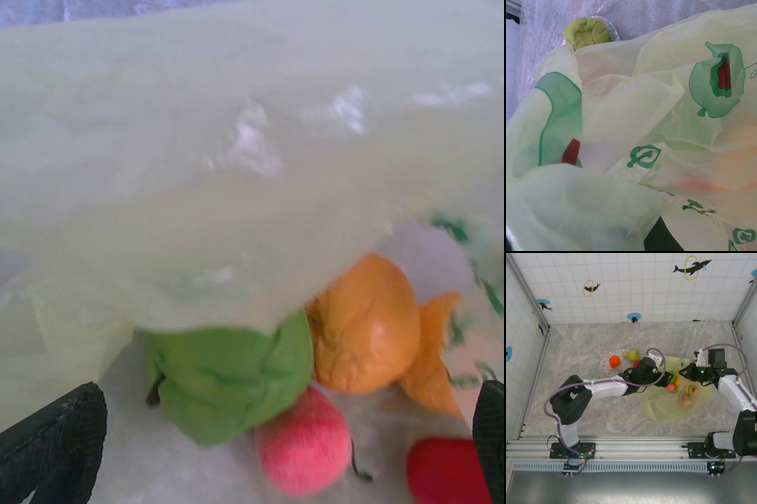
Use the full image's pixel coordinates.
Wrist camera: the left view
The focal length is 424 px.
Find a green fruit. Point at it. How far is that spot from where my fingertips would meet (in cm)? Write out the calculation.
Where the fingertips would meet: at (289, 406), depth ≈ 9.6 cm
Green fruit: at (226, 377), depth ≈ 13.9 cm
Forward = object depth - fingertip depth = 13.9 - 9.6 = 4.3 cm
Right of the fingertips ≈ -2.0 cm
Down from the fingertips ≈ 0.6 cm
Total distance = √(forward² + right² + down²) = √(4.3² + (-2.0)² + 0.6²) = 4.8 cm
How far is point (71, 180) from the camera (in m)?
0.206
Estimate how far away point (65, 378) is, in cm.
17.6
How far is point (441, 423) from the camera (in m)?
0.238
